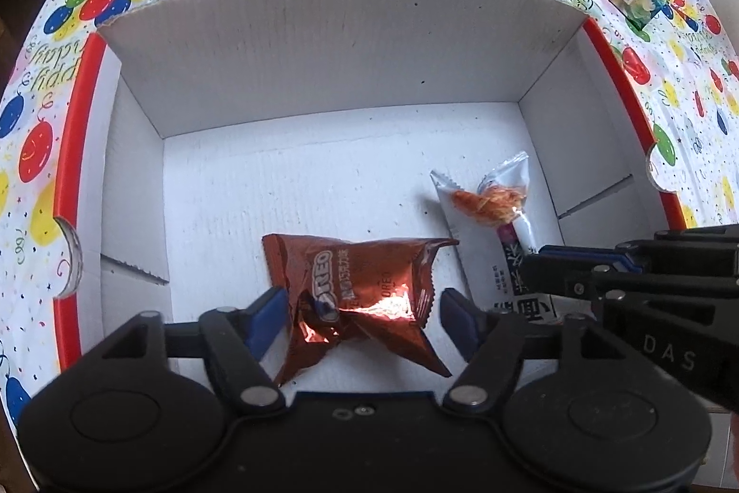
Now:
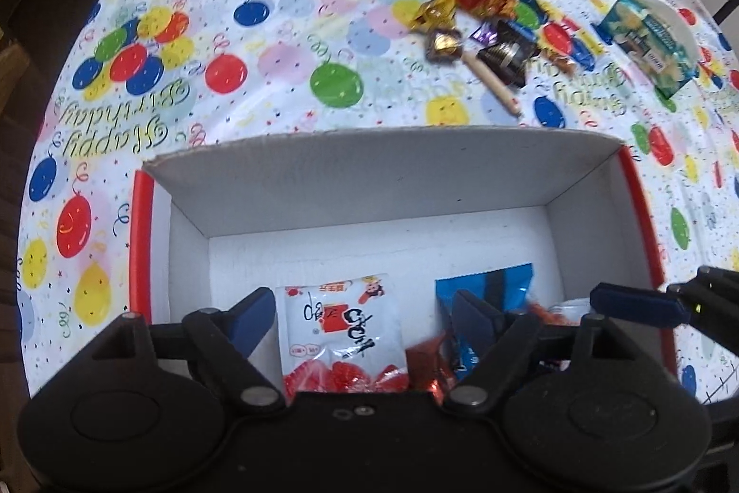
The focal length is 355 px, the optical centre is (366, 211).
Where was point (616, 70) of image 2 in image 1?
out of view
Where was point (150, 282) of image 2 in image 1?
[87, 128]
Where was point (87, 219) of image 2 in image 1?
[48, 141]
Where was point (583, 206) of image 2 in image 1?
[556, 89]
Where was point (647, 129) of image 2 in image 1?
[620, 49]
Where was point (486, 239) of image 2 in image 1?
[457, 129]
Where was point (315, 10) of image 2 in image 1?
out of view
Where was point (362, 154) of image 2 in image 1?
[310, 6]
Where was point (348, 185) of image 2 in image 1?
[300, 51]
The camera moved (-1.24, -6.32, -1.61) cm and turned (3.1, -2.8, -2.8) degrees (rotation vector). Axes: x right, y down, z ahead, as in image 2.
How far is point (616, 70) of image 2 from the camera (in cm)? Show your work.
Same point in image 1: out of view, so can't triangulate
Estimated depth ~ 34.2 cm
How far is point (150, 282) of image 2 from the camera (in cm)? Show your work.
Same point in image 1: (87, 128)
Lens distortion: too large to triangulate
Estimated depth ~ 13.0 cm
